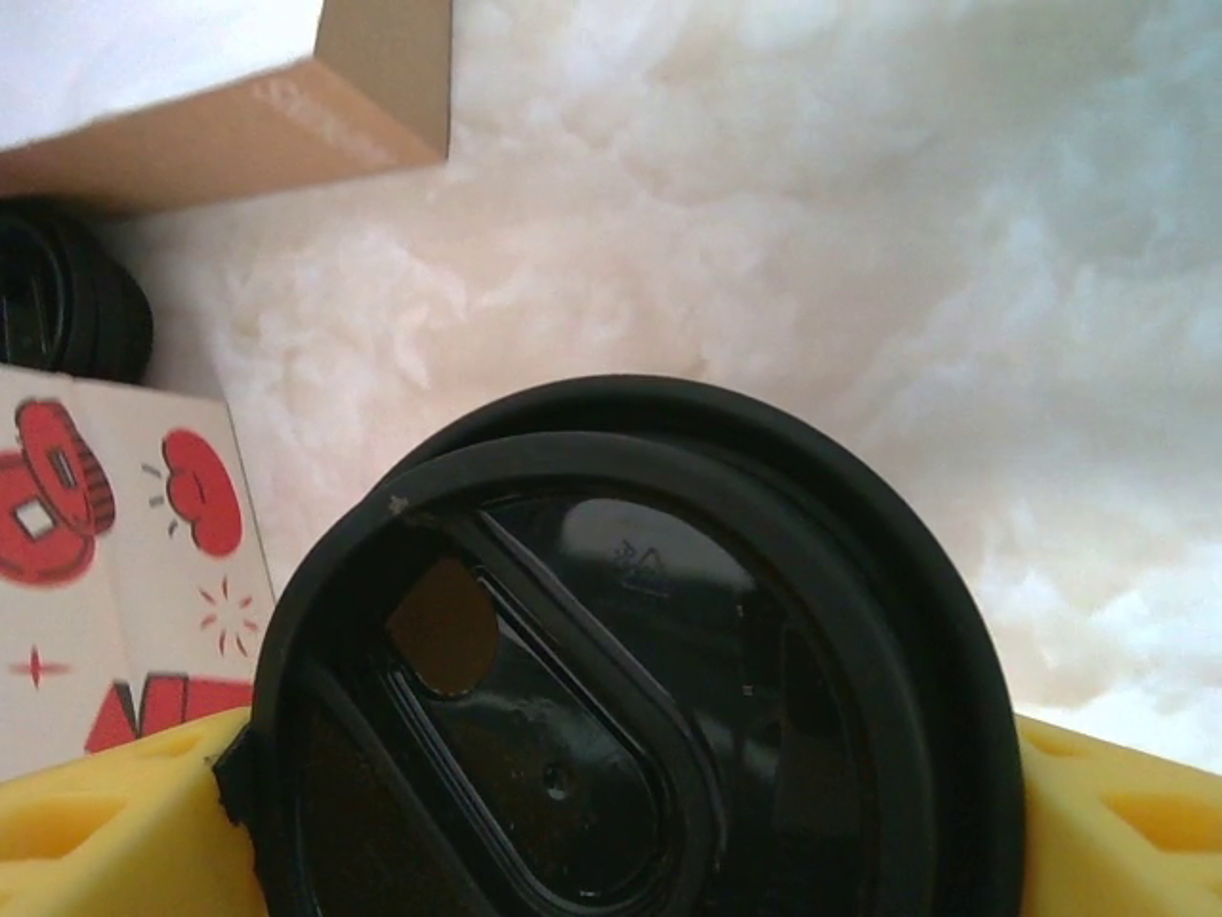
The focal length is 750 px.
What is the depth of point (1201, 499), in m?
0.16
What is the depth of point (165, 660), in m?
0.20
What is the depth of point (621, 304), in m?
0.21
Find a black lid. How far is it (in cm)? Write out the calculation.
Pixel: (631, 654)
Opposite edges: (264, 646), (991, 646)
Apparent size = 991 − 264 = 727 px
Real size ≈ 7.4 cm
Depth = focal length × real size ÷ apparent size = 750 × 7.4 ÷ 727 = 7.6 cm
